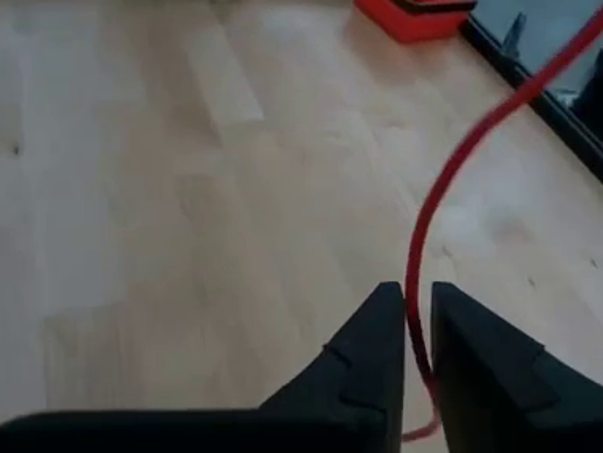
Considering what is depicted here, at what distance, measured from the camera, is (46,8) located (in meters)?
0.48

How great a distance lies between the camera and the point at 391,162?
42.8cm

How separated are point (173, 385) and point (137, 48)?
1.019ft

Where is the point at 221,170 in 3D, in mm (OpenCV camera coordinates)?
(-57, -41, 386)

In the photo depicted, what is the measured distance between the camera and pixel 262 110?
44.1 centimetres

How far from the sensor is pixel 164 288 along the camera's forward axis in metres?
0.31

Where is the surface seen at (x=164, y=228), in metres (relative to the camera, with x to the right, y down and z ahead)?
(-0.086, 0.001, 0.343)

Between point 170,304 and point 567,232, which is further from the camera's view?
point 567,232

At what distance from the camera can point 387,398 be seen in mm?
62

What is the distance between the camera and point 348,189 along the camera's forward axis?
1.300 ft

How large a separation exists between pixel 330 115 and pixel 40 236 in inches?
9.63

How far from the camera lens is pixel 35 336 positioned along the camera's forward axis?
28.3 centimetres

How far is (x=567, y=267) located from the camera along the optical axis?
1.262 ft

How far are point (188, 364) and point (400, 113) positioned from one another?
1.003 feet

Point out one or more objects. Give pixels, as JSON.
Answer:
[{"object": "cord", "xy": [411, 299]}]

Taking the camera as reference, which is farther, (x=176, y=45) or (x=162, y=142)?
(x=176, y=45)

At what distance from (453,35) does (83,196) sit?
46.2cm

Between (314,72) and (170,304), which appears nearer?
(170,304)
